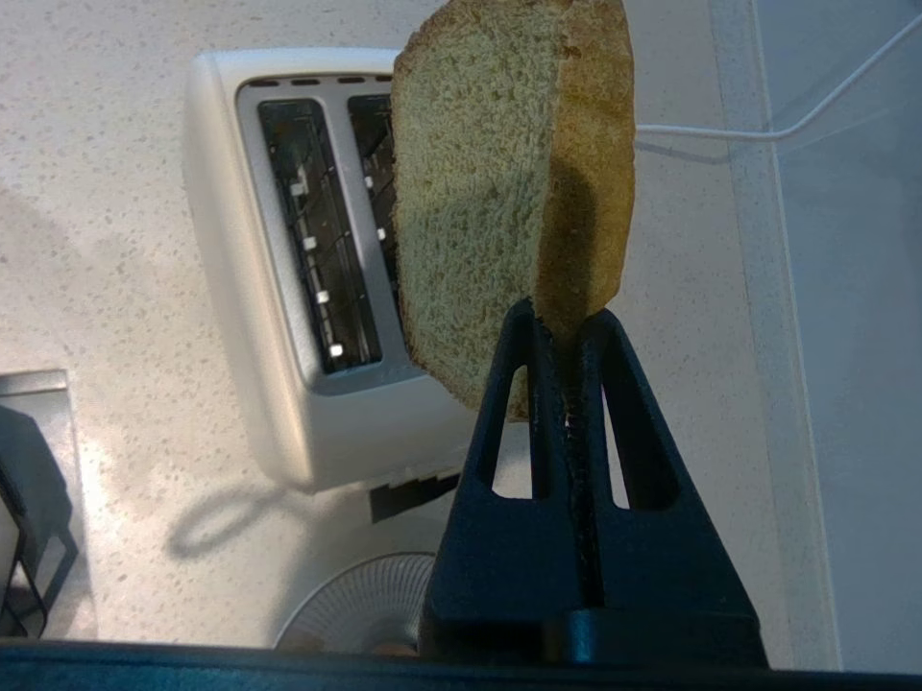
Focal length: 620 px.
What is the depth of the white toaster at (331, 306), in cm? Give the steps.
Physical span ~ 20.9 cm
Endpoints: (275, 48), (370, 486)
Span in pixels = sqrt((370 - 275)**2 + (486 - 48)**2) = 448 px
Distance from the camera = focal length * physical span / span in pixels = 620 * 20.9 / 448 = 28.9 cm
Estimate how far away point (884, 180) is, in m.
0.54
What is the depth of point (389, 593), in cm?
43.4
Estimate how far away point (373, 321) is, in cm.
28.9
